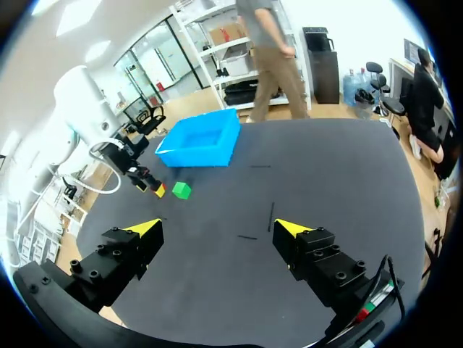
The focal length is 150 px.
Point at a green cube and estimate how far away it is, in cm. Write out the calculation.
Position in the image: (181, 190)
Opposite edges: (178, 198), (186, 182)
Size in pixels = √((186 − 178)² + (198 − 182)²) = 18 px
Real size ≈ 4.4 cm
Distance from the camera = focal length × real size / size in pixels = 150 × 4.4 / 18 = 36.7 cm
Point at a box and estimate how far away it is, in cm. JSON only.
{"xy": [200, 140], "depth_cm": 51.0}
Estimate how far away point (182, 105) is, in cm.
309.8
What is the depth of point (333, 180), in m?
0.247
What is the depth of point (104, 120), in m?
0.228
